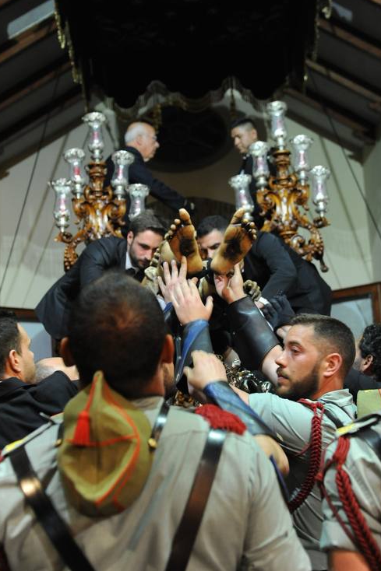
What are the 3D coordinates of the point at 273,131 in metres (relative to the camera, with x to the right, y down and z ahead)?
(0.64, -1.21, 5.60)

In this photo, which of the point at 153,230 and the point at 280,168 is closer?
the point at 153,230

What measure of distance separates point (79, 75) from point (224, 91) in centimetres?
130

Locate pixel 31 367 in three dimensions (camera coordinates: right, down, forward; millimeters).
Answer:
(-503, 260, 2289)

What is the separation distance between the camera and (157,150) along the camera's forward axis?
804 centimetres

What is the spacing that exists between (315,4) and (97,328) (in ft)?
16.1

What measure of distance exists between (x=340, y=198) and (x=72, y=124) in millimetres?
3104

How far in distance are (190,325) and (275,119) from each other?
4.08 meters

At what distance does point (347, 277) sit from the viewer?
7810 millimetres

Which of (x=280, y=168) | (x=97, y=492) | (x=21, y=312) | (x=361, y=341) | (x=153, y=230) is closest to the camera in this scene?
(x=97, y=492)

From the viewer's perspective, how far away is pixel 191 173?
814 cm

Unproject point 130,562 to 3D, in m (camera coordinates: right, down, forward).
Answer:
(-0.10, 0.45, 1.17)

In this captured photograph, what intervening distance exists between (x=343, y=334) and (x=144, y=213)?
2.21 m

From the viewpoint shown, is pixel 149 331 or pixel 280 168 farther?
pixel 280 168

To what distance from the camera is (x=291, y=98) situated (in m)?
7.89

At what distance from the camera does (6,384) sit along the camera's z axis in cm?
208

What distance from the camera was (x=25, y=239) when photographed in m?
7.80

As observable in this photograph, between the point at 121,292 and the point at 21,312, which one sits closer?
the point at 121,292

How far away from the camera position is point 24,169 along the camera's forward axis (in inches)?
313

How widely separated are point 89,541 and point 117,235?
4.42 metres

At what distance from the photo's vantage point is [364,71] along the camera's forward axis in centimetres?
691

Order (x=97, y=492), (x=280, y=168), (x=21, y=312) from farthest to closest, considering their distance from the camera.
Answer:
(x=21, y=312) > (x=280, y=168) > (x=97, y=492)

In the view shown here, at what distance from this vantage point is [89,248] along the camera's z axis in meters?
4.60
